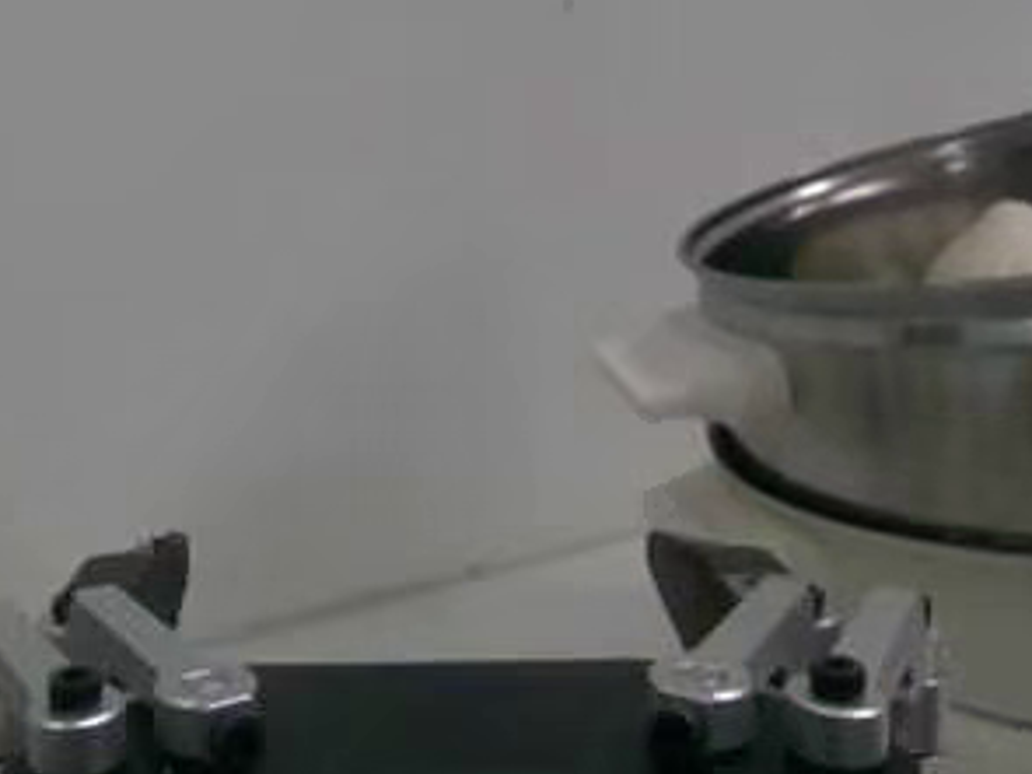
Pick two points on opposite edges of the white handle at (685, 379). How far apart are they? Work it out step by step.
Real size ≈ 4.3 cm
Edge pixels: (630, 402), (766, 347)
Size in pixels = √((766 - 630)² + (402 - 347)²) = 147 px
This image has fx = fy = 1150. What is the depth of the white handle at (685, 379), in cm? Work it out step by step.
Distance from the camera = focal length × real size / size in pixels = 1150 × 4.3 / 147 = 33.6 cm
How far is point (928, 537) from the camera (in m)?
0.304
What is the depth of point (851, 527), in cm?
32.3
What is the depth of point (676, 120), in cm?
66.7
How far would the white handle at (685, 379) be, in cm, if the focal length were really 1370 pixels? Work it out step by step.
Distance from the camera = focal length × real size / size in pixels = 1370 × 4.3 / 147 = 40.1 cm
